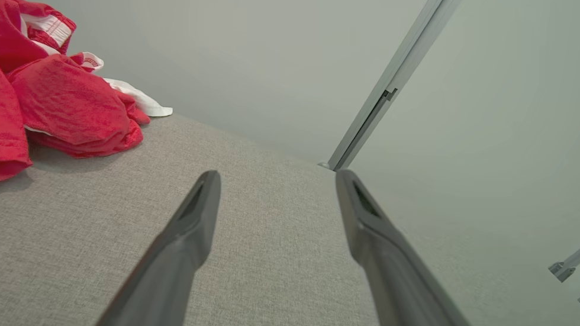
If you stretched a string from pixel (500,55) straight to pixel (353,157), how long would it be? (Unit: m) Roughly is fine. 0.41
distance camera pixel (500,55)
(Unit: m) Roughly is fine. 0.64
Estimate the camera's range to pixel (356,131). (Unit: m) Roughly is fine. 0.75
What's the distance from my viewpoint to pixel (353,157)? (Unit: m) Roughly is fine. 0.80
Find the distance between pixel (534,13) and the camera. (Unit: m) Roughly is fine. 0.59
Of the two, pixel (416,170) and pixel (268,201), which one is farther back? pixel (416,170)
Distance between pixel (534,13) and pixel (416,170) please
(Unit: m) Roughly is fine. 0.45
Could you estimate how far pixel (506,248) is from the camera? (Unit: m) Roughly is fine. 0.58
